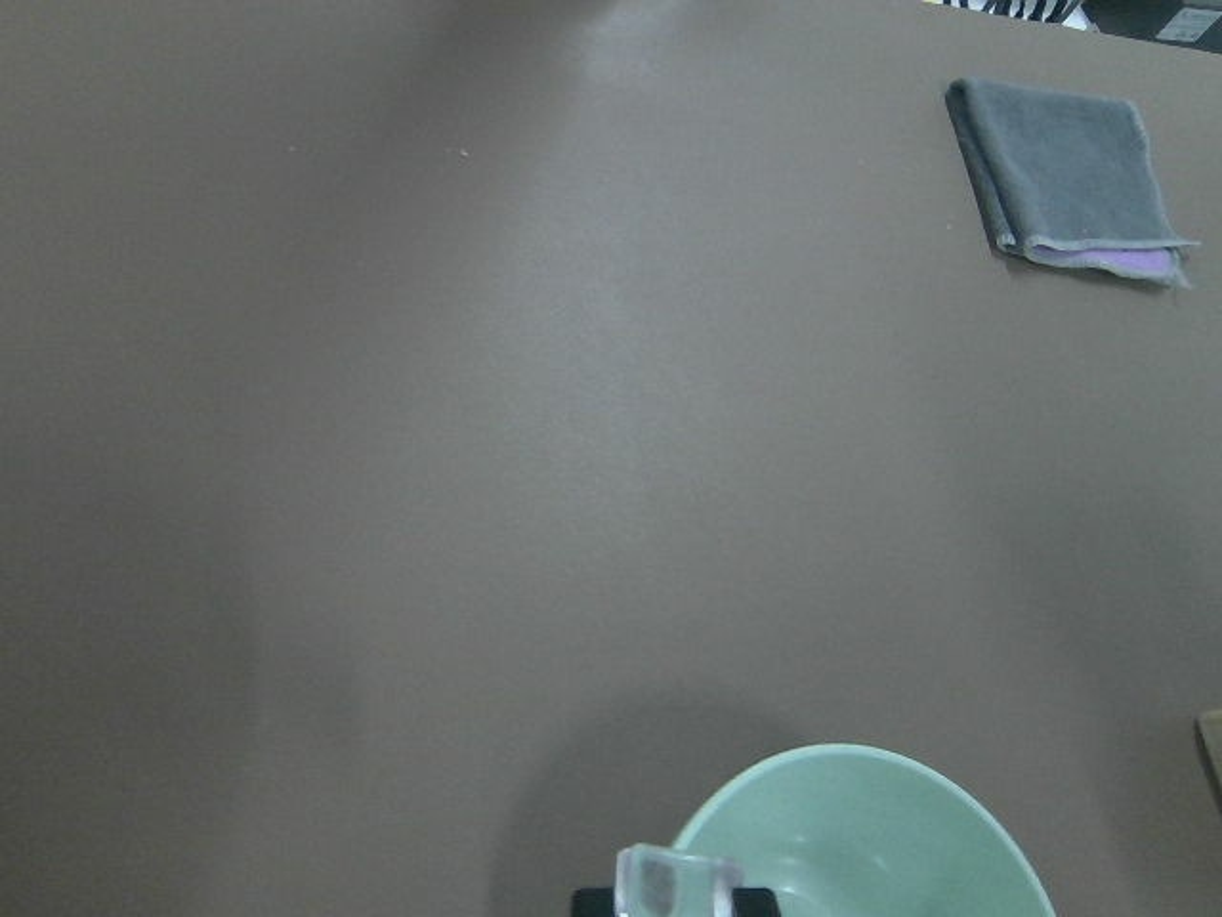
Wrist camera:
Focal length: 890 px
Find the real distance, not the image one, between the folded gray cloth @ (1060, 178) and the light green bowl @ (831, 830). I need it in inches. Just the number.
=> 15.1
